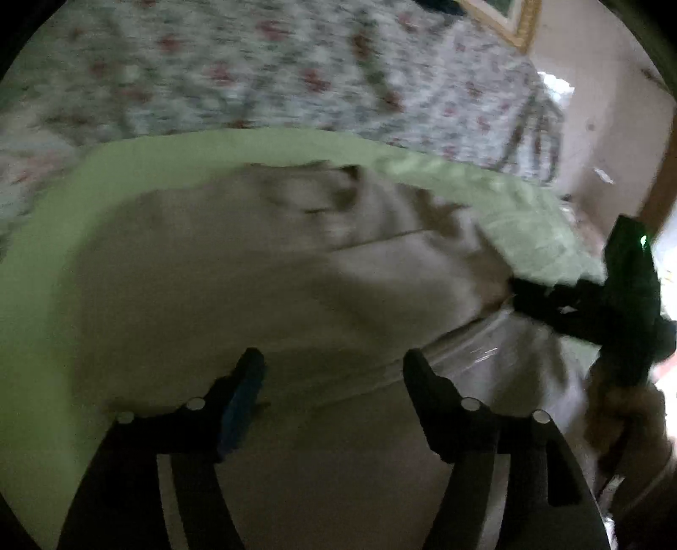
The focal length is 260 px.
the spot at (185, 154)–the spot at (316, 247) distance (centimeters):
23.5
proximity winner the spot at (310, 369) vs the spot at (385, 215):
spot at (310, 369)
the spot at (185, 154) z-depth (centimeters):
28.3
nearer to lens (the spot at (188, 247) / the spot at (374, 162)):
spot at (188, 247)
